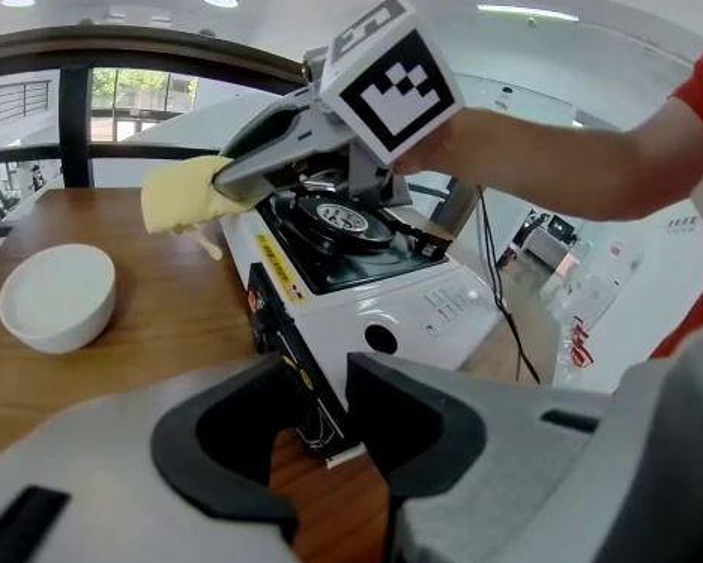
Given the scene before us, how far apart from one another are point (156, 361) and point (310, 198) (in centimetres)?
23.8

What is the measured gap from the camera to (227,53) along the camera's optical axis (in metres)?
0.25

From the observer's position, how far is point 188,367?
15.0 cm

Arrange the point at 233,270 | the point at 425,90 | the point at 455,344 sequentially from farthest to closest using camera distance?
the point at 233,270 → the point at 455,344 → the point at 425,90

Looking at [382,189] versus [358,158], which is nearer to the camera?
[358,158]

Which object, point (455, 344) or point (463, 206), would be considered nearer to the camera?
point (455, 344)

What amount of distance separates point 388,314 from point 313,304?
5.5cm

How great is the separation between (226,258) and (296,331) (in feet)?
0.59

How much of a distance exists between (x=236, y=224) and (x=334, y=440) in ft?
0.64

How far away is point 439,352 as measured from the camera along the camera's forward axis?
15.9 cm

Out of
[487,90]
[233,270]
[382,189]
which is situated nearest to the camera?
[382,189]

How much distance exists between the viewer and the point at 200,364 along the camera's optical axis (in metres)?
0.16

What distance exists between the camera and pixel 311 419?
0.401 feet

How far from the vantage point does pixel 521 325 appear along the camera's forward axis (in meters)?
0.43

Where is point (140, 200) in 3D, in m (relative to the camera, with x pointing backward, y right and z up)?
(-0.255, -0.336, 0.120)

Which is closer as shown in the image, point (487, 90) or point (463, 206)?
point (463, 206)

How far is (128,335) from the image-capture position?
13.8 centimetres

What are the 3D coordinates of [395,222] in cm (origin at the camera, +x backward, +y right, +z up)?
(-28.9, 5.9, 7.5)

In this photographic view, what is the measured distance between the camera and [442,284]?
0.23 meters

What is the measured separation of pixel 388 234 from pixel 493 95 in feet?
12.88

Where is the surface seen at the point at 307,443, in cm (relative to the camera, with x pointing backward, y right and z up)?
(-13.0, -2.5, -10.4)

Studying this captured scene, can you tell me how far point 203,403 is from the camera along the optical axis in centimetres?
6.3

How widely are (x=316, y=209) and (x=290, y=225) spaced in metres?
0.06
